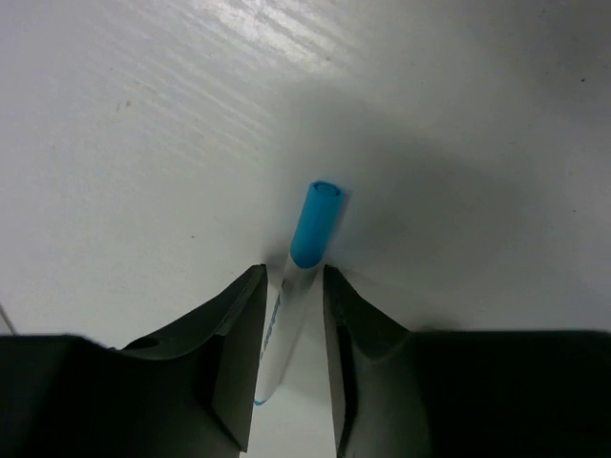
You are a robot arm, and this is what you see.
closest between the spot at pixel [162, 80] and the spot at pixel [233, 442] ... the spot at pixel [233, 442]
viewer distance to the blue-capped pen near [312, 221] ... 0.132m
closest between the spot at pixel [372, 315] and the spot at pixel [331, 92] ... the spot at pixel [372, 315]
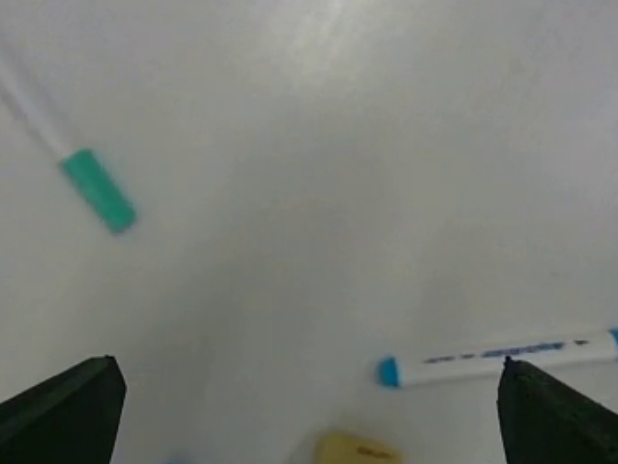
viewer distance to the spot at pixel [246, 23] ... 0.248m
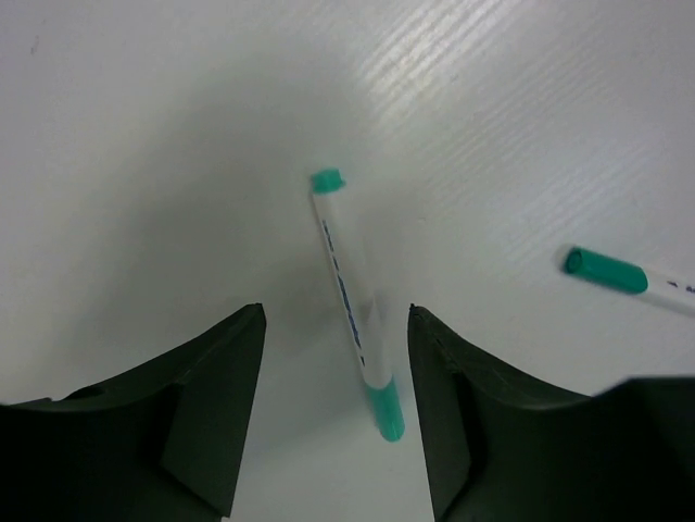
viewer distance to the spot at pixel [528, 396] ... 0.069m
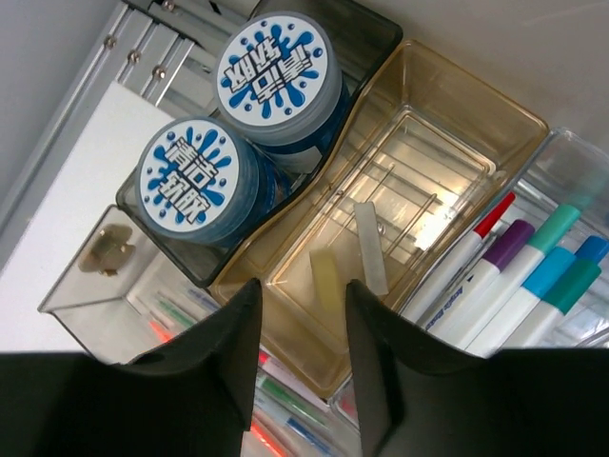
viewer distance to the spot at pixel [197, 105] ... 0.294m
